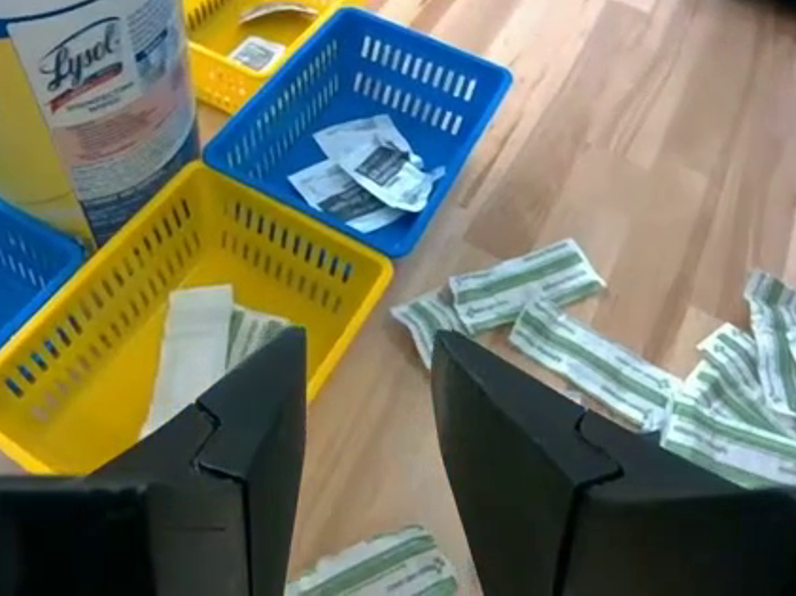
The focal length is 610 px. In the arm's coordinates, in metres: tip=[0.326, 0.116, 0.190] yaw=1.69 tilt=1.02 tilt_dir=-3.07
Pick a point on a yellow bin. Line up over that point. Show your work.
Yellow bin: at (118, 341)
Where the gripper would land: (315, 583)
Offset right in the image ≈ -0.097 m
Offset up in the image ≈ 0.103 m
Image right, in the arm's axes = (cos(yaw), sin(yaw)) = (cos(1.69), sin(1.69)) = (-0.119, 0.993)
Image up, in the arm's axes = (-sin(yaw), cos(yaw)) = (-0.993, -0.119)
Move = offset right × image right + offset up × image up = -0.097 × (-0.119, 0.993) + 0.103 × (-0.993, -0.119) = (-0.091, -0.109) m
Goal = tip + move = (0.326, 0.116) + (-0.091, -0.109) = (0.235, 0.007) m
Length of the move = √((-0.091)² + (-0.109)²) = 0.142 m
Lined up already (within 0.02 m)? 0.142 ≥ 0.02, so no
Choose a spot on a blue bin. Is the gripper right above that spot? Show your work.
Blue bin: at (363, 112)
Where the gripper would land: (315, 583)
Offset right in the image ≈ 0.029 m
Offset up in the image ≈ 0.270 m
Image right, in the arm's axes = (cos(yaw), sin(yaw)) = (cos(1.69), sin(1.69)) = (-0.119, 0.993)
Image up, in the arm's axes = (-sin(yaw), cos(yaw)) = (-0.993, -0.119)
Move = offset right × image right + offset up × image up = 0.029 × (-0.119, 0.993) + 0.270 × (-0.993, -0.119) = (-0.272, -0.003) m
Goal = tip + move = (0.326, 0.116) + (-0.272, -0.003) = (0.054, 0.113) m
Length of the move = √((-0.272)² + (-0.003)²) = 0.272 m
Lined up (within 0.02 m)? 0.272 ≥ 0.02, so no
